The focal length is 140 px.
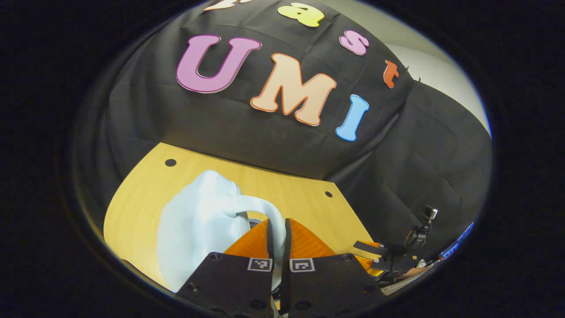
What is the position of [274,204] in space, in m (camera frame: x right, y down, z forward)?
(-0.032, 0.195, 0.547)

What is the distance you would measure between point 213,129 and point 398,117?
4.177ft

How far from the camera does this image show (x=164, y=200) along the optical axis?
0.324 metres

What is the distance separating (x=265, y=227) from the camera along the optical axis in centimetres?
11.8

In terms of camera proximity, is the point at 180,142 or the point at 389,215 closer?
the point at 180,142

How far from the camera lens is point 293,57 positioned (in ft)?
1.353

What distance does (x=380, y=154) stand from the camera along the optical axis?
875 mm

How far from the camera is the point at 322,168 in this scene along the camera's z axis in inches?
32.83

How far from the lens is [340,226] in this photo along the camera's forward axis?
552mm

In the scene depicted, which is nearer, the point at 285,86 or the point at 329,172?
the point at 285,86

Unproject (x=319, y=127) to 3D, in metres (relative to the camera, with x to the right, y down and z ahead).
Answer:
(0.181, -0.188, 0.646)

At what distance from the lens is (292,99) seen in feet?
1.738

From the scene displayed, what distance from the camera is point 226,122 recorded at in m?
0.525

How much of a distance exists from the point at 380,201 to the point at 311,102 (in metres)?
0.932

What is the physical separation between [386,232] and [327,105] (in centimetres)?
108.1

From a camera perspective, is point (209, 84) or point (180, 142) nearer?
point (209, 84)

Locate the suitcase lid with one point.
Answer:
(194, 225)

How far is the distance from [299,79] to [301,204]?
0.607 m
